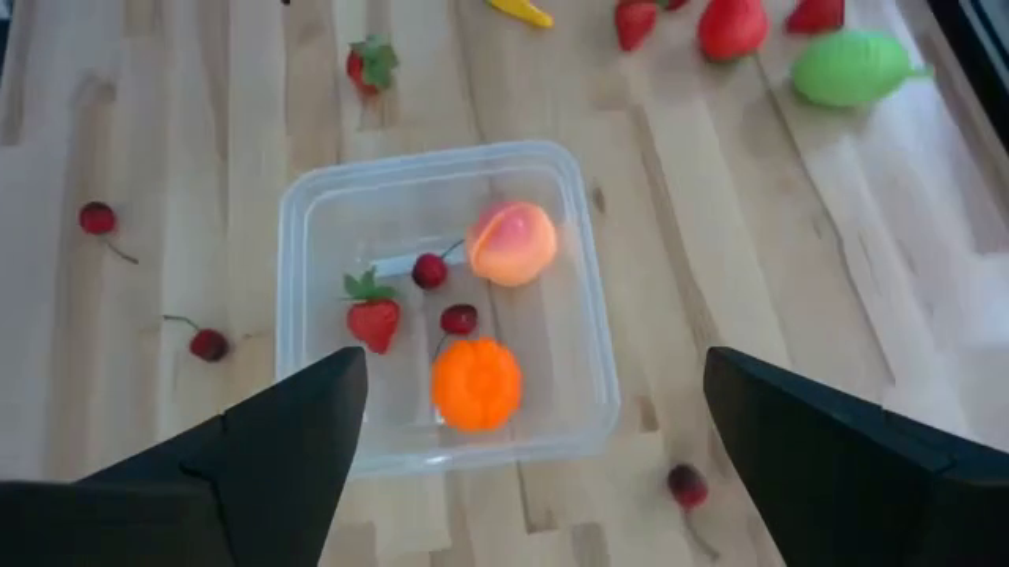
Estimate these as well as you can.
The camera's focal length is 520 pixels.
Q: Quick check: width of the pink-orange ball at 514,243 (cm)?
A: roughly 5.3 cm
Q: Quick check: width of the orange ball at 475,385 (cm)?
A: roughly 4.9 cm
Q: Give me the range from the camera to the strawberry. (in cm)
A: 31.1 cm, roughly.
